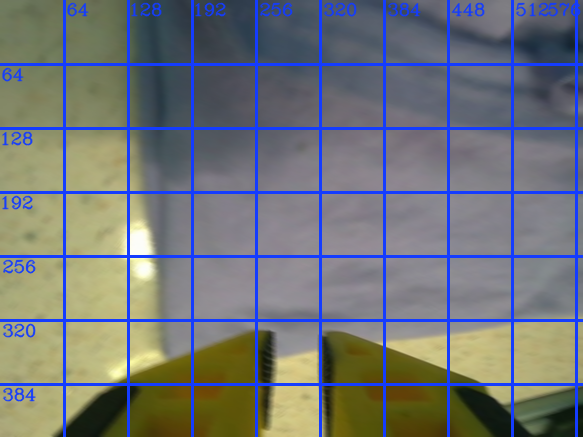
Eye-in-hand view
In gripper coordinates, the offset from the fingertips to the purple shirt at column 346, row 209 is 2.3 centimeters right, 0.1 centimeters up and 8.3 centimeters forward.
